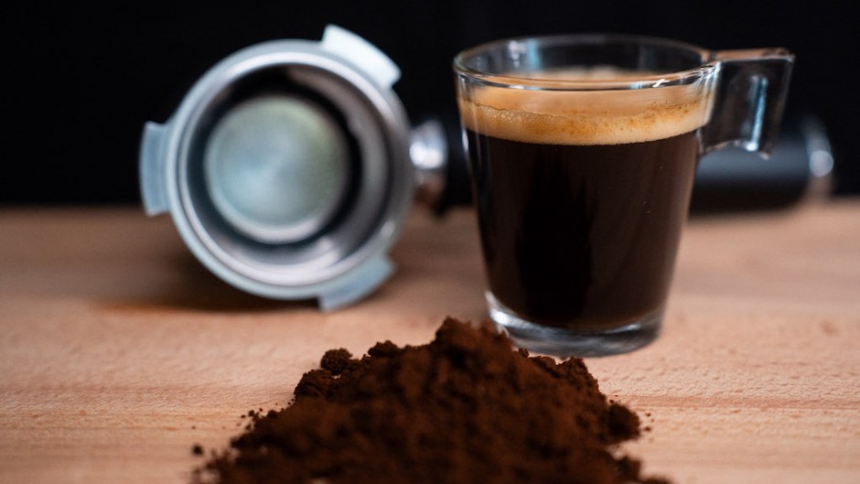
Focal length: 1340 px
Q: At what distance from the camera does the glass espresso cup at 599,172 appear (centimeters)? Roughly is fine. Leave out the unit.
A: 31
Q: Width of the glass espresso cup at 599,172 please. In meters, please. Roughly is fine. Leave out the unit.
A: 0.06
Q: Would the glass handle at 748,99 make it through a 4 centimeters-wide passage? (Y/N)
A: Y
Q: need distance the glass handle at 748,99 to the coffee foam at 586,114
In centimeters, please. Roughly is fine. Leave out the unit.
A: 5
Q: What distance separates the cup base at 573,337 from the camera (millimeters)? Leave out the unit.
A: 330
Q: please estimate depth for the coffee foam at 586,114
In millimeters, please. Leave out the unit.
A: 308
